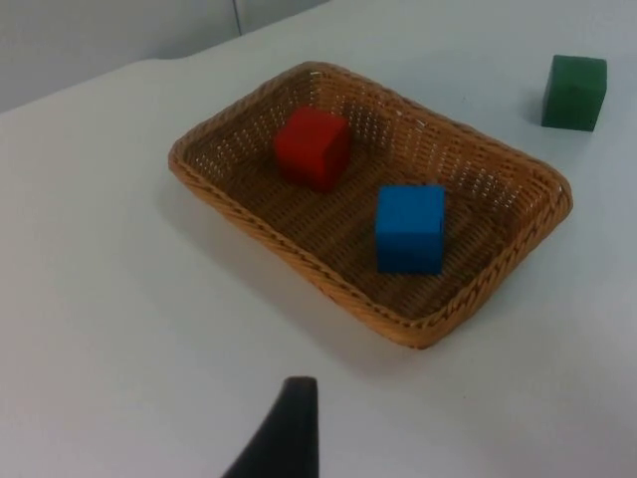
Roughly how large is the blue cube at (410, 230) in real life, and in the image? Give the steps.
Real span ≈ 6.7 cm
Endpoints: (410, 186), (410, 272)
Span in the image = 272 - 186 = 86 px
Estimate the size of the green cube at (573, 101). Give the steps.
Real span ≈ 6.7 cm
Endpoints: (571, 128), (579, 57)
Span in the image = √((579 - 571)² + (128 - 57)²) = 71 px
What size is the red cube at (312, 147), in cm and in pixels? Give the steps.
Real span ≈ 6.8 cm
Endpoints: (300, 184), (324, 111)
Span in the image = √((324 - 300)² + (184 - 111)²) = 77 px
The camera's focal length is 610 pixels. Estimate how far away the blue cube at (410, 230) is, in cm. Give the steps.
Distance from the camera = focal length · real span / span in the image = 610 · 6.7 / 86 = 47.5 cm
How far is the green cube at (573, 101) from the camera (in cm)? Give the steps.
Distance from the camera = focal length · real span / span in the image = 610 · 6.7 / 71 = 57.6 cm
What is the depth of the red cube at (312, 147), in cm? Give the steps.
Distance from the camera = focal length · real span / span in the image = 610 · 6.8 / 77 = 53.9 cm
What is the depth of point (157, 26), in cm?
72.1
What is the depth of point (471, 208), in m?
0.531
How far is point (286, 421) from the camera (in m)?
0.095
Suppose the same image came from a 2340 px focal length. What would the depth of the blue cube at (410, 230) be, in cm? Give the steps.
Distance from the camera = focal length · real span / span in the image = 2340 · 6.7 / 86 = 182.3 cm
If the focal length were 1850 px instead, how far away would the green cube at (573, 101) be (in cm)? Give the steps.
Distance from the camera = focal length · real span / span in the image = 1850 · 6.7 / 71 = 174.6 cm
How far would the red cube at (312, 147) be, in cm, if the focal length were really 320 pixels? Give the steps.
Distance from the camera = focal length · real span / span in the image = 320 · 6.8 / 77 = 28.3 cm
